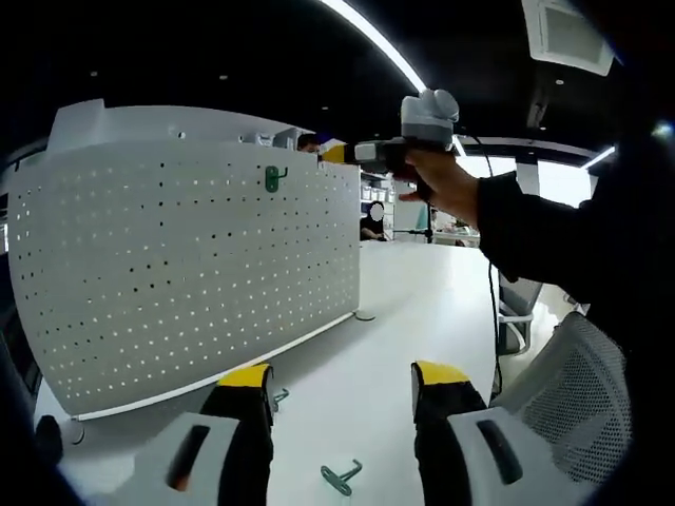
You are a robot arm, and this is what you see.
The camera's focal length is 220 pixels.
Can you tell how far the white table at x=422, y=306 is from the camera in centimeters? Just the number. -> 59.6
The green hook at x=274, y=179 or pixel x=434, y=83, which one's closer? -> green hook at x=274, y=179
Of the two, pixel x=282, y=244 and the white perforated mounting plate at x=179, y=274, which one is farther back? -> pixel x=282, y=244
